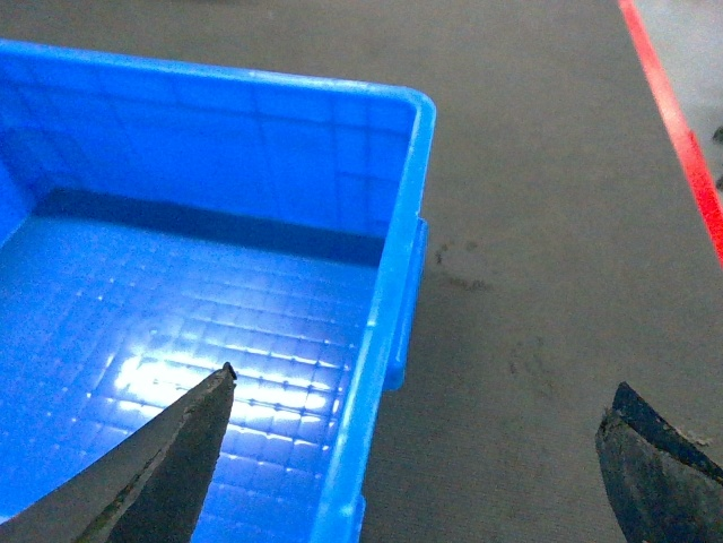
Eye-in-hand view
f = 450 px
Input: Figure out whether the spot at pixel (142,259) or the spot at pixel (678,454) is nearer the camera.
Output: The spot at pixel (678,454)
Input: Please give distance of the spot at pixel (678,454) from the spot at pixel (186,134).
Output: 16.7 in
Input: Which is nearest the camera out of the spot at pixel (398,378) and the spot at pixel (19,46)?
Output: The spot at pixel (398,378)
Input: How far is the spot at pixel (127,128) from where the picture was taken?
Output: 16.3 in
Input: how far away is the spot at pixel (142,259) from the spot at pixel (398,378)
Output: 12.9 in
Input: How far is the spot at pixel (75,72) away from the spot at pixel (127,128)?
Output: 2.2 in
